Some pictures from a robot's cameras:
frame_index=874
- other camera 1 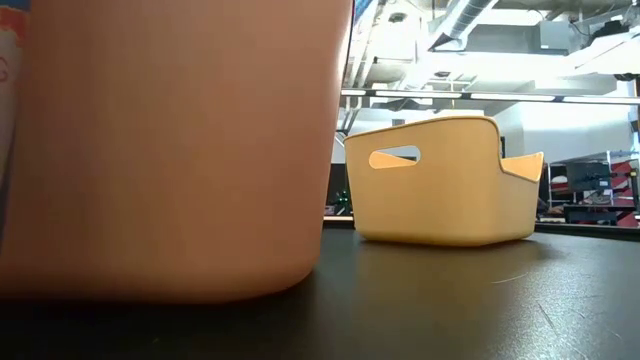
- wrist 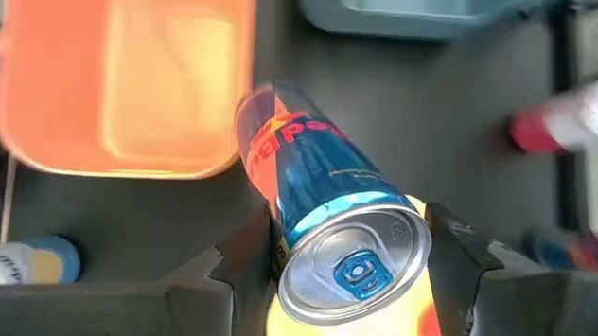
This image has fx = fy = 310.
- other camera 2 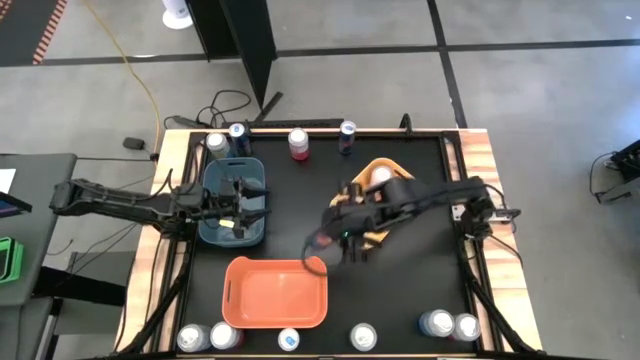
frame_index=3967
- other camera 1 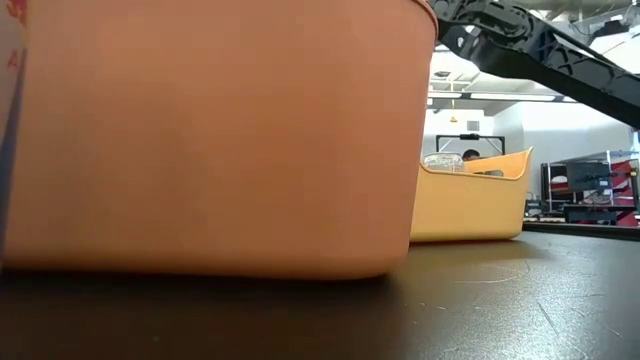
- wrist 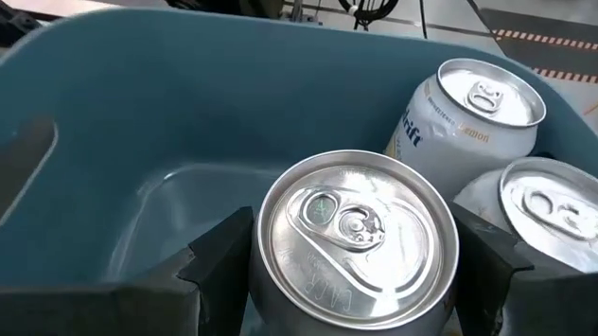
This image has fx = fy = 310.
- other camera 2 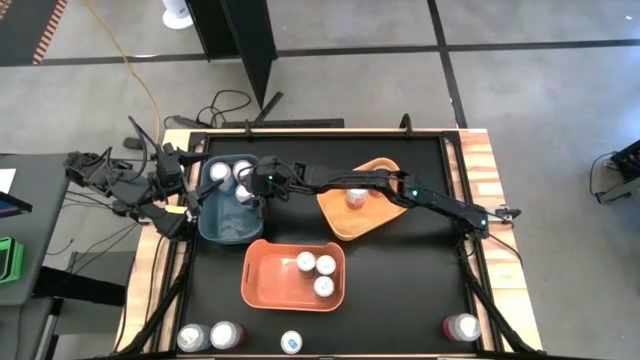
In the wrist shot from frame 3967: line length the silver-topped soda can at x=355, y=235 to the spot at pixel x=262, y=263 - 2.6 cm
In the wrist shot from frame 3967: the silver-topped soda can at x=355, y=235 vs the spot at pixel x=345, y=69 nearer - the silver-topped soda can at x=355, y=235
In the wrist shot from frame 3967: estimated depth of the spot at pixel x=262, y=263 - 8.1 cm
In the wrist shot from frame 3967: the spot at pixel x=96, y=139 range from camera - 18.4 cm
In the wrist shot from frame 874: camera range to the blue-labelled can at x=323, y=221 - 8.3 cm
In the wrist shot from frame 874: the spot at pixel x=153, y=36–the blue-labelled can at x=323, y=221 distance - 36.9 cm
